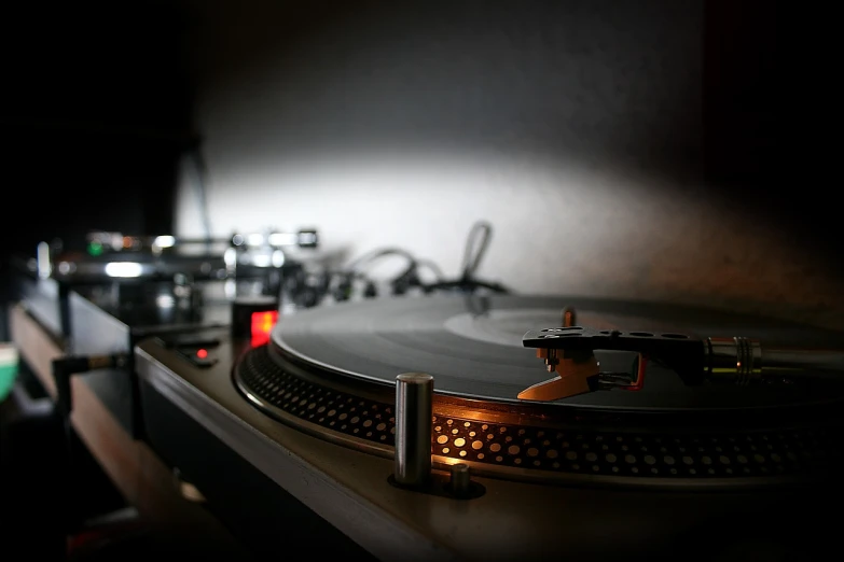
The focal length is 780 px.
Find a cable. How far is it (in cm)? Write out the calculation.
Location: (202, 188)
Edges: (195, 148), (208, 239)
Span in pixels = sqrt((208 - 195)^2 + (239 - 148)^2) = 92 px
Physical span: about 20.0 cm
Distance from the camera = focal length * physical span / span in pixels = 780 * 20.0 / 92 = 169.6 cm
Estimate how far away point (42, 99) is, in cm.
168.2
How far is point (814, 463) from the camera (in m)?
0.614
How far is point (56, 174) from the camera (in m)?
1.714
